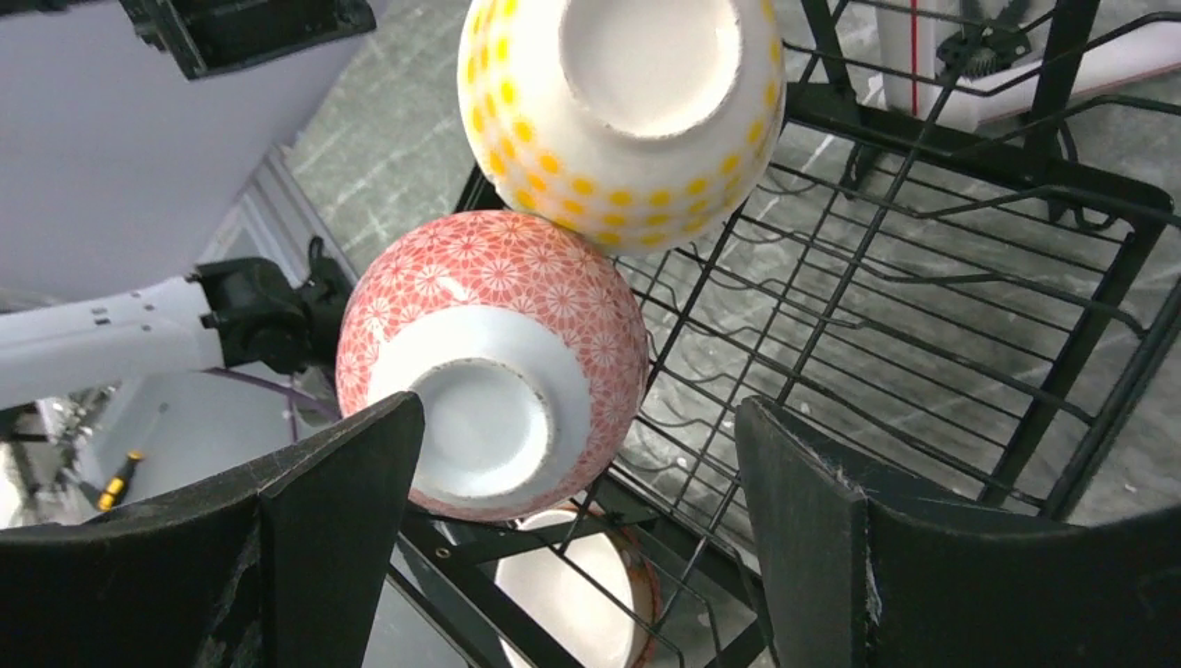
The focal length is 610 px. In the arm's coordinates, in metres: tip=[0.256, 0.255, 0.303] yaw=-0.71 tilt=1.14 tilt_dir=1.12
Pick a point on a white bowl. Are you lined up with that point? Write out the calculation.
White bowl: at (567, 606)
Spot straight below the gripper: (809, 436)
Offset right in the image: about -0.156 m
Offset up in the image: about -0.112 m
Image right, in the arm's axes = (cos(yaw), sin(yaw)) = (cos(-0.71), sin(-0.71)) = (0.758, -0.652)
Image up, in the arm's axes = (-sin(yaw), cos(yaw)) = (0.652, 0.758)
Move = offset right * image right + offset up * image up = -0.156 * (0.758, -0.652) + (-0.112) * (0.652, 0.758) = (-0.191, 0.017) m
Goal = tip + move = (0.256, 0.255) + (-0.191, 0.017) = (0.065, 0.272) m
Distance to move = sqrt((-0.191)^2 + 0.017^2) = 0.192 m
Lined up (within 0.02 m)? 0.192 >= 0.02, so no
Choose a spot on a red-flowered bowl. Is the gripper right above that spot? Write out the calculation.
Red-flowered bowl: at (493, 323)
Spot straight below the gripper: (809, 436)
Offset right in the image: about -0.036 m
Offset up in the image: about 0.028 m
Image right, in the arm's axes = (cos(yaw), sin(yaw)) = (cos(-0.71), sin(-0.71)) = (0.758, -0.652)
Image up, in the arm's axes = (-sin(yaw), cos(yaw)) = (0.652, 0.758)
Move = offset right * image right + offset up * image up = -0.036 * (0.758, -0.652) + 0.028 * (0.652, 0.758) = (-0.009, 0.045) m
Goal = tip + move = (0.256, 0.255) + (-0.009, 0.045) = (0.247, 0.300) m
Distance to move = sqrt((-0.009)^2 + 0.045^2) = 0.046 m
Lined up (within 0.02 m)? 0.046 >= 0.02, so no
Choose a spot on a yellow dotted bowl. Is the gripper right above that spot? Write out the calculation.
Yellow dotted bowl: at (621, 91)
Spot straight below the gripper: (809, 436)
Offset right in the image: about 0.009 m (measured parallel to the ground, though from here the point appears left of the landing spot)
Offset up in the image: about 0.088 m
Image right, in the arm's axes = (cos(yaw), sin(yaw)) = (cos(-0.71), sin(-0.71)) = (0.758, -0.652)
Image up, in the arm's axes = (-sin(yaw), cos(yaw)) = (0.652, 0.758)
Move = offset right * image right + offset up * image up = 0.009 * (0.758, -0.652) + 0.088 * (0.652, 0.758) = (0.064, 0.061) m
Goal = tip + move = (0.256, 0.255) + (0.064, 0.061) = (0.320, 0.316) m
Distance to move = sqrt(0.064^2 + 0.061^2) = 0.088 m
Lined up (within 0.02 m)? 0.088 >= 0.02, so no
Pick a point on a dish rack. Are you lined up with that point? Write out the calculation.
Dish rack: at (944, 320)
Spot straight below the gripper: (809, 436)
Offset right in the image: about 0.085 m
Offset up in the image: about 0.069 m
Image right, in the arm's axes = (cos(yaw), sin(yaw)) = (cos(-0.71), sin(-0.71)) = (0.758, -0.652)
Image up, in the arm's axes = (-sin(yaw), cos(yaw)) = (0.652, 0.758)
Move = offset right * image right + offset up * image up = 0.085 * (0.758, -0.652) + 0.069 * (0.652, 0.758) = (0.109, -0.003) m
Goal = tip + move = (0.256, 0.255) + (0.109, -0.003) = (0.365, 0.252) m
Distance to move = sqrt(0.109^2 + (-0.003)^2) = 0.109 m
Lined up (within 0.02 m)? 0.109 >= 0.02, so no
